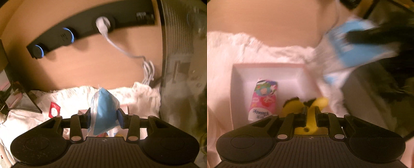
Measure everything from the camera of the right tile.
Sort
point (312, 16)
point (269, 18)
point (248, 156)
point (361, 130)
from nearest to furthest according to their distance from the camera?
point (248, 156), point (361, 130), point (269, 18), point (312, 16)

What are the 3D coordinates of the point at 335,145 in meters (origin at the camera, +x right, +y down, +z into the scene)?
(0.017, 0.037, 0.051)

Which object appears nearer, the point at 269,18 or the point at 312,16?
the point at 269,18

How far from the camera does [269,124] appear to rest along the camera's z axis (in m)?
0.074

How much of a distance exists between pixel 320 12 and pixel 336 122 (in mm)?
345

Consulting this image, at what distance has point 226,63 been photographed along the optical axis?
19.1 centimetres

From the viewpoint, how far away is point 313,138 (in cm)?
6.0

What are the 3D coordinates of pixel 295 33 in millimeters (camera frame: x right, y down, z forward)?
(-40, -189, 299)

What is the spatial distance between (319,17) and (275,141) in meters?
0.368

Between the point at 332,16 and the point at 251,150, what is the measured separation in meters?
0.413

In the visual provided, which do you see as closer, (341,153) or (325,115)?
(341,153)

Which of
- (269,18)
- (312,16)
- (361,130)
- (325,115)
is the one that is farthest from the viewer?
(312,16)

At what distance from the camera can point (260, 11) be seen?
18.9 centimetres

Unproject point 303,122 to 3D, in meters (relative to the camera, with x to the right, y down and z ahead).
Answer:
(-0.004, 0.035, 0.094)

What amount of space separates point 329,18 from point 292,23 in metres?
0.147

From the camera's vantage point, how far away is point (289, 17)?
0.242 meters

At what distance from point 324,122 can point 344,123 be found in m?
0.023

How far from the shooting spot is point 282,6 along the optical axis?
201 mm

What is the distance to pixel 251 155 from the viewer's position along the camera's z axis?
0.126 ft

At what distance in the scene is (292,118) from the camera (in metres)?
0.088

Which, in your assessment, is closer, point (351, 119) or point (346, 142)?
point (346, 142)

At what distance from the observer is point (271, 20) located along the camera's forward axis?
0.743 ft
